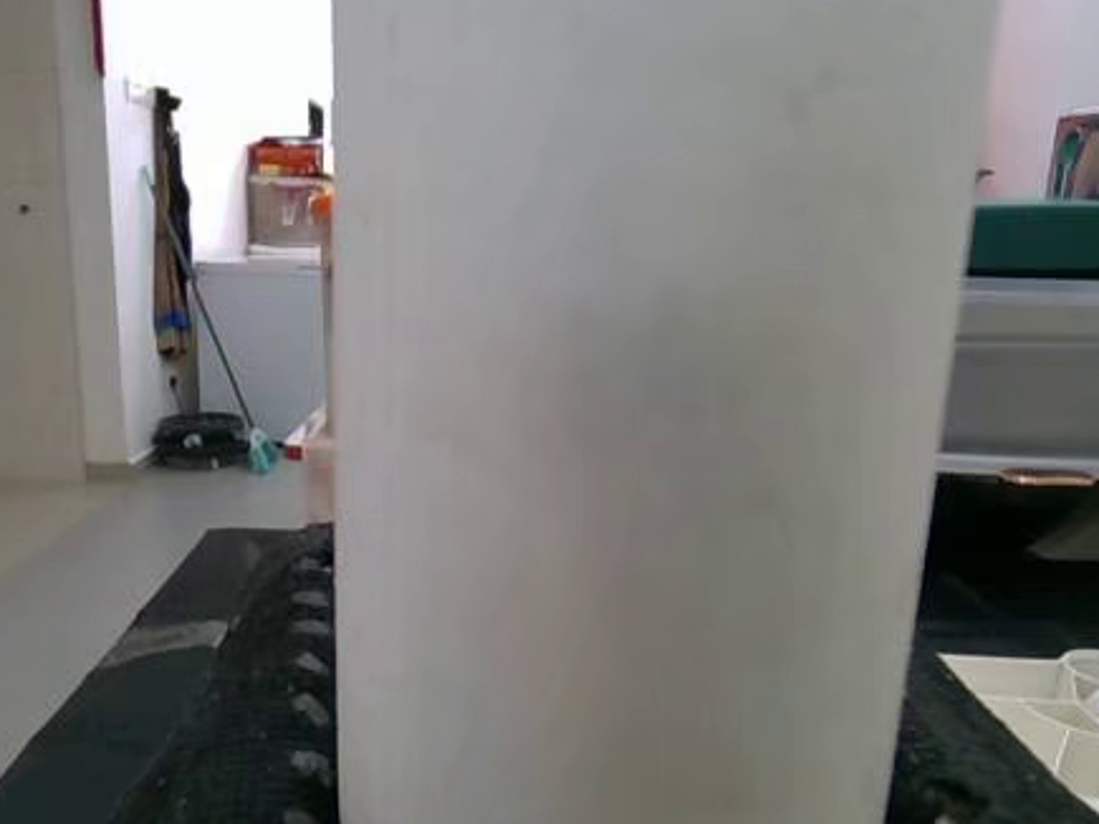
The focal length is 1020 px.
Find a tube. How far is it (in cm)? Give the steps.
Location: (650, 509)
Opposite edges: (337, 508), (928, 508)
Apparent span = 928 - 337 = 591 px
Actual span ≈ 3.5 cm
Distance = focal length * actual span / apparent span = 1020 * 3.5 / 591 = 6.0 cm
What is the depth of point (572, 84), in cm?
5.4
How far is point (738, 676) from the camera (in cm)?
5.4
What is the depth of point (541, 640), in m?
0.054
